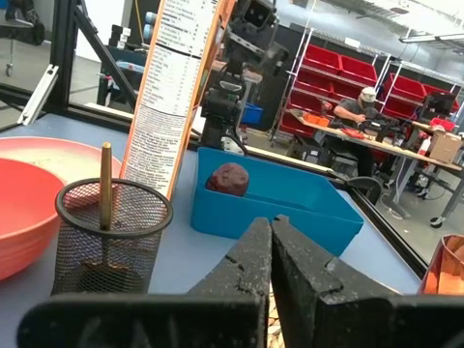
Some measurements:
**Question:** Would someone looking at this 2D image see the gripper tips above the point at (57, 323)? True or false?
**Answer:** True.

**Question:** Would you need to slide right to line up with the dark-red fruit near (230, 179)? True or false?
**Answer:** false

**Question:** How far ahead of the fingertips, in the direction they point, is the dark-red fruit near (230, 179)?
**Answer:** Around 39.0 cm forward.

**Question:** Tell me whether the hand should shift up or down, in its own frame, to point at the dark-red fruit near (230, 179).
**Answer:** Move down.

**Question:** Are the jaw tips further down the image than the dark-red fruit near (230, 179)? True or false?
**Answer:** True.

